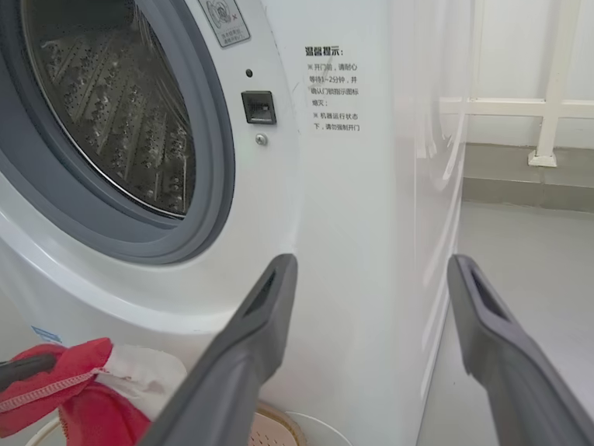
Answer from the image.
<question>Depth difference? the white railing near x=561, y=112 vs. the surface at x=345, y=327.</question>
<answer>~63.4 centimetres</answer>
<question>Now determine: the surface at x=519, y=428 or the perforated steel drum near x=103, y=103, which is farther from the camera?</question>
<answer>The perforated steel drum near x=103, y=103</answer>
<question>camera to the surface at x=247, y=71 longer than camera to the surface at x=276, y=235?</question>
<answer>No</answer>
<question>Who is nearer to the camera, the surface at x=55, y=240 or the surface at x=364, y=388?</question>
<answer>The surface at x=364, y=388</answer>
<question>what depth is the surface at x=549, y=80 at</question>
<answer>~92.8 centimetres</answer>
